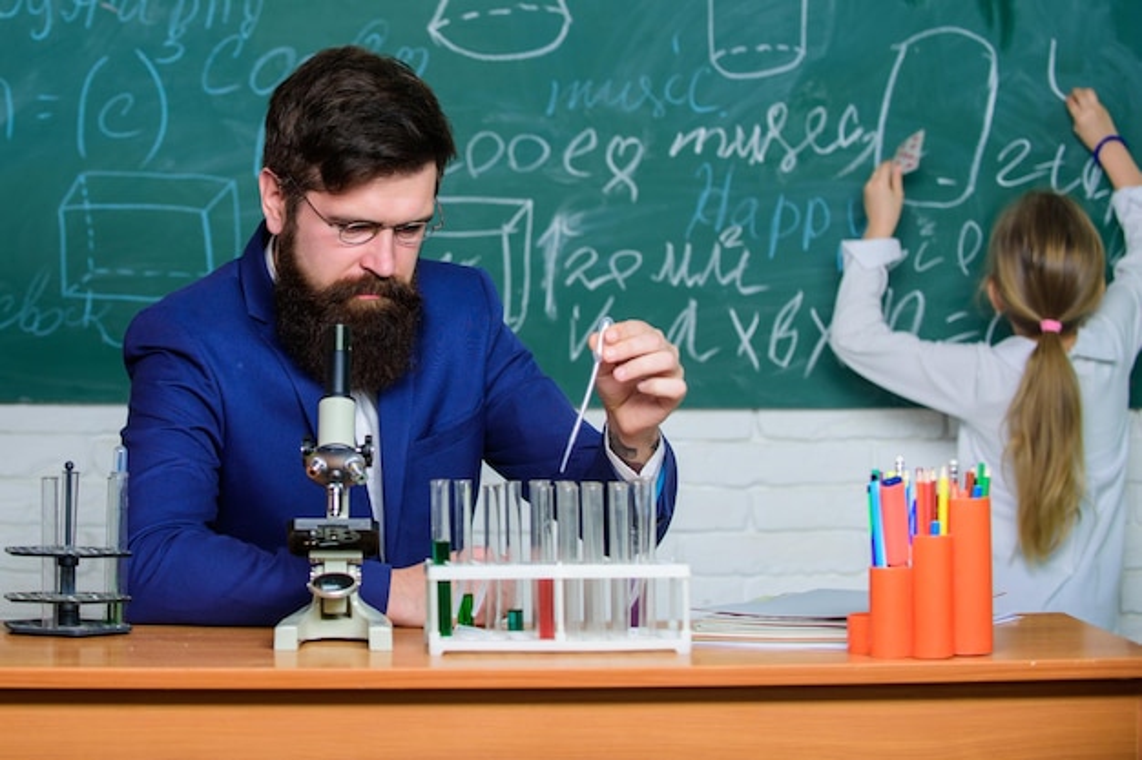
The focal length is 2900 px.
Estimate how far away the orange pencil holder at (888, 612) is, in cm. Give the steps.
Edges: (891, 566), (890, 659)
Physical span ≈ 8.5 cm
Span in the image = sqrt((891 - 890)^2 + (659 - 566)^2) = 93 px
Depth = focal length * physical span / span in the image = 2900 * 8.5 / 93 = 265.1 cm
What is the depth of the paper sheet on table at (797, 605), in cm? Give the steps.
Edges: (709, 608), (868, 607)
Physical span ≈ 15.6 cm
Span in the image = sqrt((868 - 709)^2 + (608 - 607)^2) = 159 px
Depth = focal length * physical span / span in the image = 2900 * 15.6 / 159 = 284.5 cm
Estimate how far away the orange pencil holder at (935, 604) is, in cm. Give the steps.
Edges: (930, 534), (933, 659)
Physical span ≈ 11.5 cm
Span in the image = sqrt((933 - 930)^2 + (659 - 534)^2) = 125 px
Depth = focal length * physical span / span in the image = 2900 * 11.5 / 125 = 266.8 cm
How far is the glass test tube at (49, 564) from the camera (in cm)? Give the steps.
Edges: (50, 475), (49, 620)
Physical span ≈ 14.3 cm
Span in the image = sqrt((50 - 49)^2 + (620 - 475)^2) = 145 px
Depth = focal length * physical span / span in the image = 2900 * 14.3 / 145 = 286.0 cm
